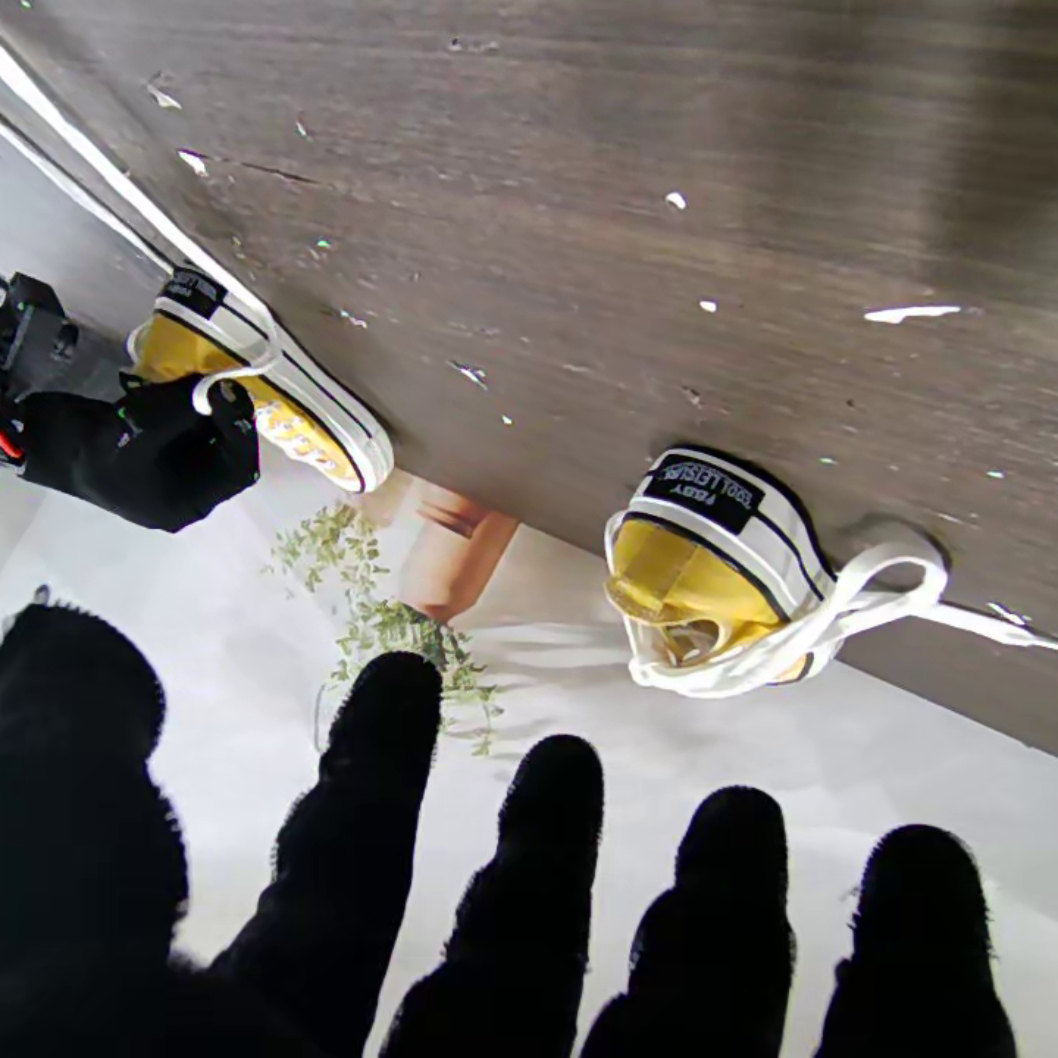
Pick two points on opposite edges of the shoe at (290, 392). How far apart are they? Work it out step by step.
Real size: about 16.9 cm
Opposite edges: (153, 314), (392, 451)
Apparent size = sqrt((392 - 153)^2 + (451 - 314)^2) = 275 px
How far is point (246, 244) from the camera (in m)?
0.36
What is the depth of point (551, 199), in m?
0.20
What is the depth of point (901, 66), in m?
0.12
